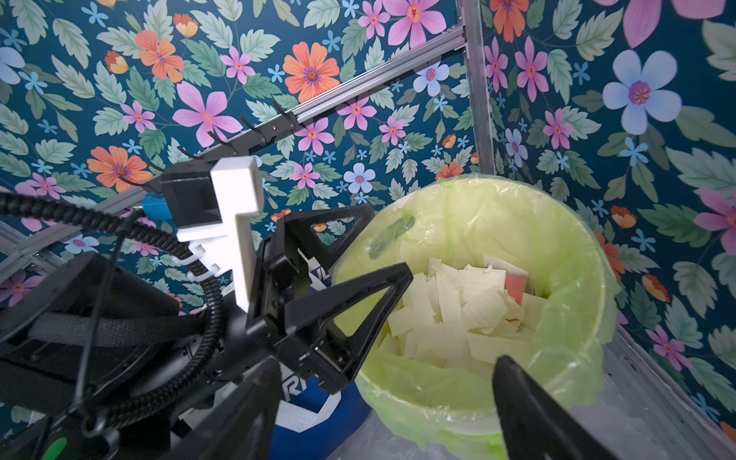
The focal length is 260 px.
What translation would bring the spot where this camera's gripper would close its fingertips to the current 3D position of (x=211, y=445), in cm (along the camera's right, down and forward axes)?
(-4.4, 0.2, -2.9)

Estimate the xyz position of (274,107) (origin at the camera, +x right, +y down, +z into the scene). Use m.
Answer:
(-0.234, -0.240, 0.570)

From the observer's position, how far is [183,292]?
84.0 cm

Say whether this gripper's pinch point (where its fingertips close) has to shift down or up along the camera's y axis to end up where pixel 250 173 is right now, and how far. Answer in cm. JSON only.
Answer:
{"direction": "up", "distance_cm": 7.7}

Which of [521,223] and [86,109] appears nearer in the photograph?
[521,223]

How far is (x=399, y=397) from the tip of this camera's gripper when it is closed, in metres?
0.127

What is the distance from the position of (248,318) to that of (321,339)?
4.4 centimetres

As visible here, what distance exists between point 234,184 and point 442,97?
0.585 metres

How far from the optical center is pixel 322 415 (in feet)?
1.207

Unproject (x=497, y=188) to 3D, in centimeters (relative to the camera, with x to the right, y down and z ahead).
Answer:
(14.3, -4.1, 31.4)

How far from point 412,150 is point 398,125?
73 mm

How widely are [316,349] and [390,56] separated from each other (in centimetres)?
56.6

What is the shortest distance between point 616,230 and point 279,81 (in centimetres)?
65.9

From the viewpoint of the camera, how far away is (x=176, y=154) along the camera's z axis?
60.1cm

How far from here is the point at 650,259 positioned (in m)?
0.346

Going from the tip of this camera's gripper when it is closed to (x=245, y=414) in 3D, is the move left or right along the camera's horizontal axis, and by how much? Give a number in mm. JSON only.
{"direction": "left", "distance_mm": 42}

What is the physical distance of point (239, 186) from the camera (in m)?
0.140

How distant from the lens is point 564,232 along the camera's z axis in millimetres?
267

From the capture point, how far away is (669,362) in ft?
1.155

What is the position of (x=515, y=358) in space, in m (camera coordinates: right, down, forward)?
(0.151, 0.141, 0.289)

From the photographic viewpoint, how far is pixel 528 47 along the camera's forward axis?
1.424ft

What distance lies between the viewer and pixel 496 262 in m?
0.376

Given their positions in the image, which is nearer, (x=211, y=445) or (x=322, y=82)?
(x=211, y=445)

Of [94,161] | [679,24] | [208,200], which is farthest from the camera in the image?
[94,161]

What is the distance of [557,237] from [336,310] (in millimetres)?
253

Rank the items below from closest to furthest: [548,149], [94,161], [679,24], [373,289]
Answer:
1. [373,289]
2. [679,24]
3. [548,149]
4. [94,161]

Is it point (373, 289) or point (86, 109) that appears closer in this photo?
point (373, 289)
